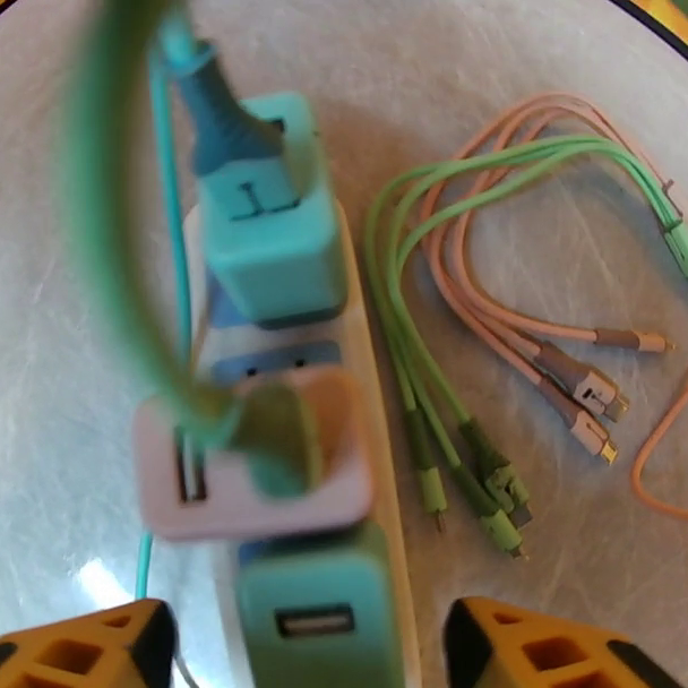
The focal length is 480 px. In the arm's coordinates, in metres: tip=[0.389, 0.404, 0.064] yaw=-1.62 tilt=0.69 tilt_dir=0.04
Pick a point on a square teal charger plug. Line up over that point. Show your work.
Square teal charger plug: at (318, 601)
Going straight down, the gripper lands at: (319, 605)
Gap right in the image: about 0.001 m
Gap up in the image: about 0.008 m
Image right, in the arm's axes = (cos(yaw), sin(yaw)) = (cos(-1.62), sin(-1.62)) = (-0.049, -0.999)
Image up, in the arm's axes = (-sin(yaw), cos(yaw)) = (0.999, -0.049)
Move = gap right * image right + gap up * image up = 0.001 * (-0.049, -0.999) + 0.008 * (0.999, -0.049) = (0.008, -0.001) m
Goal = tip + move = (0.389, 0.404) + (0.008, -0.001) = (0.397, 0.403) m
Length of the move = sqrt(0.008^2 + (-0.001)^2) = 0.008 m
Lined up already (within 0.02 m)? 0.008 < 0.02, so yes
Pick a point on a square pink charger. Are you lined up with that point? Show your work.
Square pink charger: at (250, 476)
Going straight down, the gripper lands at: (319, 605)
Gap right in the image: about -0.009 m
Gap up in the image: about 0.028 m
Image right, in the arm's axes = (cos(yaw), sin(yaw)) = (cos(-1.62), sin(-1.62)) = (-0.049, -0.999)
Image up, in the arm's axes = (-sin(yaw), cos(yaw)) = (0.999, -0.049)
Move = gap right * image right + gap up * image up = -0.009 * (-0.049, -0.999) + 0.028 * (0.999, -0.049) = (0.028, 0.008) m
Goal = tip + move = (0.389, 0.404) + (0.028, 0.008) = (0.417, 0.412) m
Length of the move = sqrt(0.028^2 + 0.008^2) = 0.029 m
Lined up (within 0.02 m)? 0.029 >= 0.02, so no
